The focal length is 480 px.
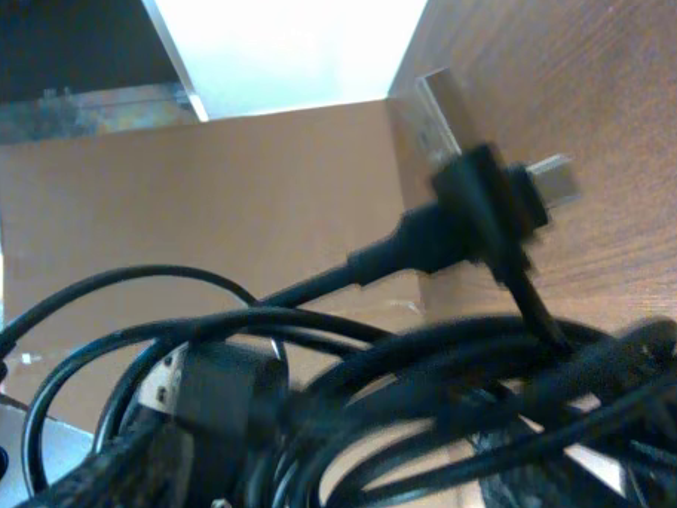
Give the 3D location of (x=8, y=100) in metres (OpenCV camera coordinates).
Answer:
(-0.716, -0.333, 1.033)

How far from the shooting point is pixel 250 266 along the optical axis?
89.7 cm

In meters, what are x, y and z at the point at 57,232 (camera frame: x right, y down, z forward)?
(-0.520, -0.040, 0.888)

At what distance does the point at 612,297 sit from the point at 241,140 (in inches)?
28.82

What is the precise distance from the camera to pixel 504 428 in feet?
0.28

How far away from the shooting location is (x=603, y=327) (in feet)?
1.28

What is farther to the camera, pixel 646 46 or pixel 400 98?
pixel 400 98

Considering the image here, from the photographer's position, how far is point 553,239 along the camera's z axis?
0.44m

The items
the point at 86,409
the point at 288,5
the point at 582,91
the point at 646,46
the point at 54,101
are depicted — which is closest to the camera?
the point at 646,46

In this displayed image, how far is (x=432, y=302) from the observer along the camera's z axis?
2.813 feet

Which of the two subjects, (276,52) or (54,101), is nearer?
(276,52)

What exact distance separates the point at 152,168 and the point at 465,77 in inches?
23.98

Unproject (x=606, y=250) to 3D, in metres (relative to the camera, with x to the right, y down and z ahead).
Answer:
(0.209, -0.003, 0.373)

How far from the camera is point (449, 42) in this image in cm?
61.0

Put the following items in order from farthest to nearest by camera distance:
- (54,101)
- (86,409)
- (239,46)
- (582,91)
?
(54,101) → (86,409) → (239,46) → (582,91)

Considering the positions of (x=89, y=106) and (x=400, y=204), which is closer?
(x=400, y=204)

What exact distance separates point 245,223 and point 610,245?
664mm

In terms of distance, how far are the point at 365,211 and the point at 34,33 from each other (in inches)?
33.36

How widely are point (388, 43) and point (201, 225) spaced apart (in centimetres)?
45.9

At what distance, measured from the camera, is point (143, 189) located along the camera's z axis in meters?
0.91

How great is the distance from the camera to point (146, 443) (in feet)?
0.24

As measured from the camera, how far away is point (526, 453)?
0.07m

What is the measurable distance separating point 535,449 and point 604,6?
0.37 meters
